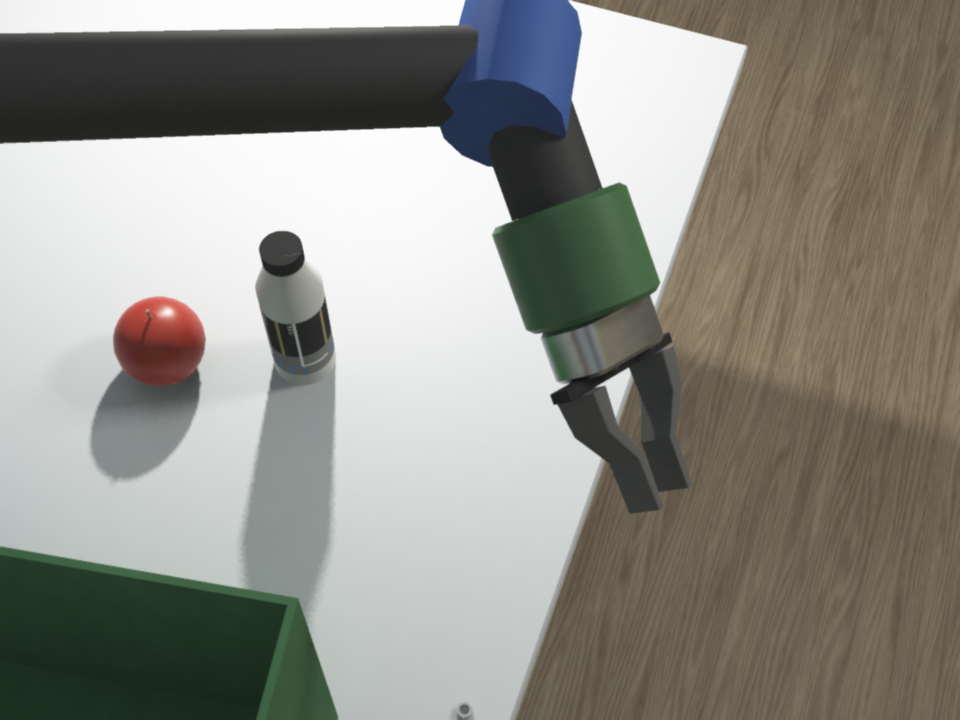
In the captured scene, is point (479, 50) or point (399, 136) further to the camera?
point (399, 136)

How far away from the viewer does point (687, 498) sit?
1637 millimetres

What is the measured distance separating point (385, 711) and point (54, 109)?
0.455 m

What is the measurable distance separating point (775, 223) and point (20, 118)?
57.81 inches

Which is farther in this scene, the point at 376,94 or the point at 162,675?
the point at 162,675

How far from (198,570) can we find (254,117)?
40.2 cm

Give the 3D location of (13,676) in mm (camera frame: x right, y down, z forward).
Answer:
(-313, 213, 836)

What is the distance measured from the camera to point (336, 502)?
907 millimetres

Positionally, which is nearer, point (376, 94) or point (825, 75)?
point (376, 94)

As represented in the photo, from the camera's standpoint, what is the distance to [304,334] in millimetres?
900

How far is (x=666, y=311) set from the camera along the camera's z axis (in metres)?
1.791

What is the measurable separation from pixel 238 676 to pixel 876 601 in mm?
1032

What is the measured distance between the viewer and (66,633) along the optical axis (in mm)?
754

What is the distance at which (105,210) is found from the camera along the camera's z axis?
104.6cm

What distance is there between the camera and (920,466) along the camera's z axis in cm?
166.2

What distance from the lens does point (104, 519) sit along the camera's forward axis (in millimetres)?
899

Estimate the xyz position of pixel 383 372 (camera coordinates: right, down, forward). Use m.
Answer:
(-0.075, 0.010, 0.964)
